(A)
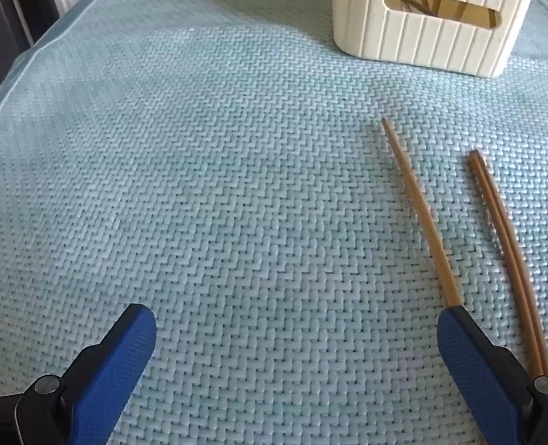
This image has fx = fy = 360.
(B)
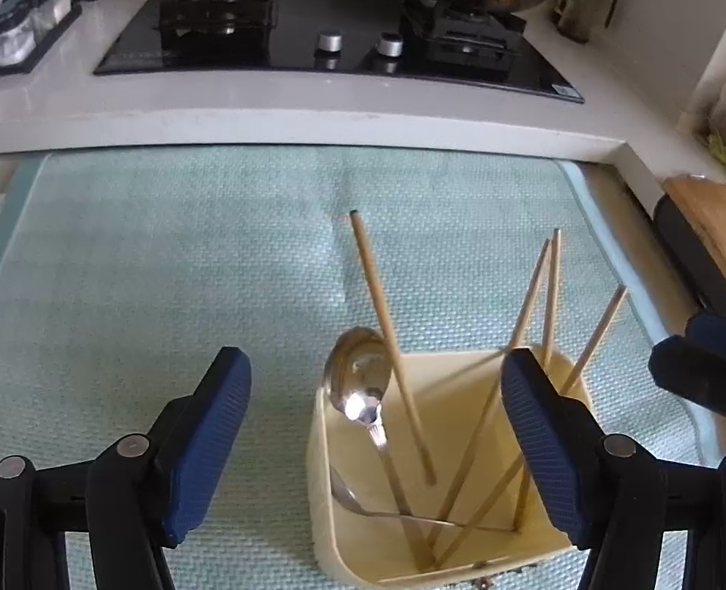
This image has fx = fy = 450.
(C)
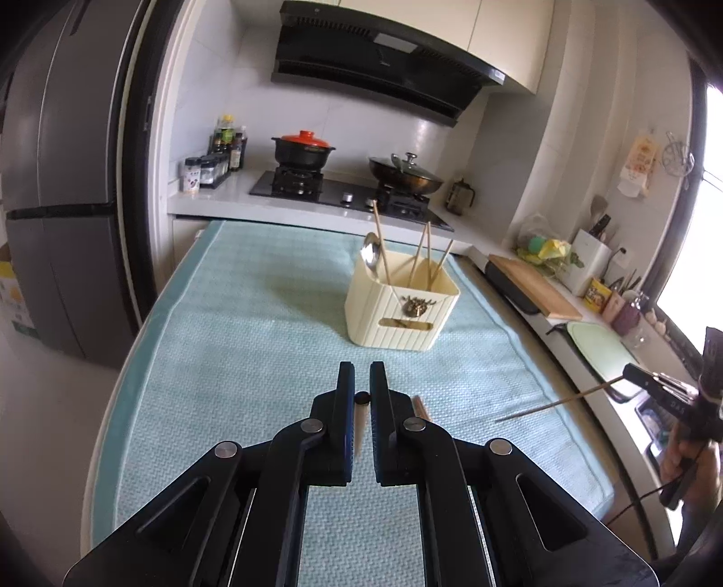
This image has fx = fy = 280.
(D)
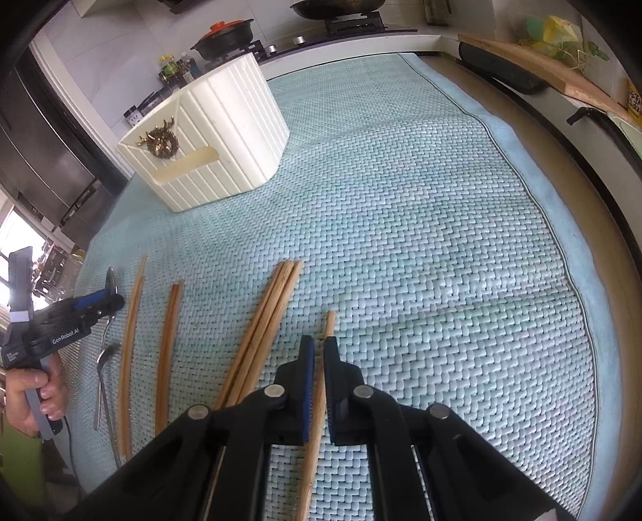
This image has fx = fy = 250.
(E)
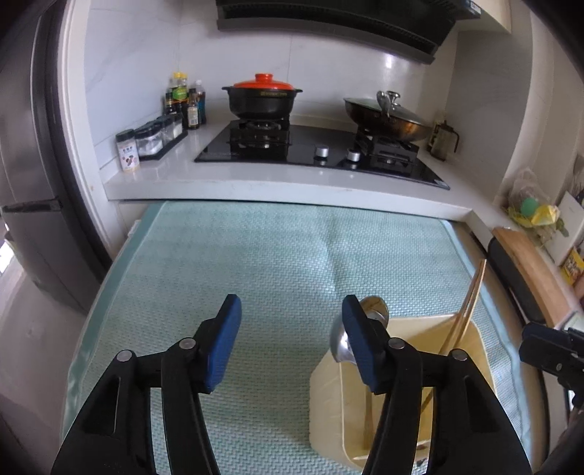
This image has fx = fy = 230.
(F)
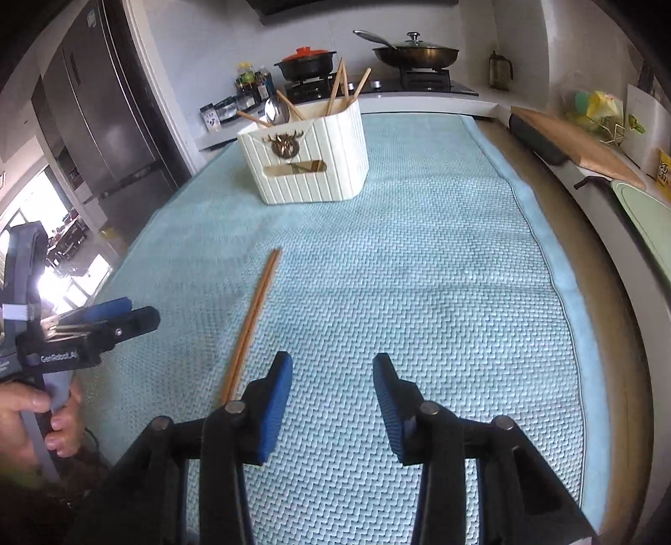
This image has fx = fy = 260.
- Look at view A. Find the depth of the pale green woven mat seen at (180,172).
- 208 mm
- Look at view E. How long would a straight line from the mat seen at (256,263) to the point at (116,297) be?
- 251 mm
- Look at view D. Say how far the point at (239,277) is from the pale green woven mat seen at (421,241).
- 138 mm
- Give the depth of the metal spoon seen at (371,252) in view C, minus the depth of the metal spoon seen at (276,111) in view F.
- 133 mm
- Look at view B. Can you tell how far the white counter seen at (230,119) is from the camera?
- 473 mm
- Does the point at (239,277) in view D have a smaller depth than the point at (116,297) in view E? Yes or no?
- yes
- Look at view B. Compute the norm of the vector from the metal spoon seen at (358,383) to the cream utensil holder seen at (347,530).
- 142 mm
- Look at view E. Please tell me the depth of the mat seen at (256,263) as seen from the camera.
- 367 mm
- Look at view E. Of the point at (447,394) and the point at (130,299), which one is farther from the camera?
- the point at (130,299)
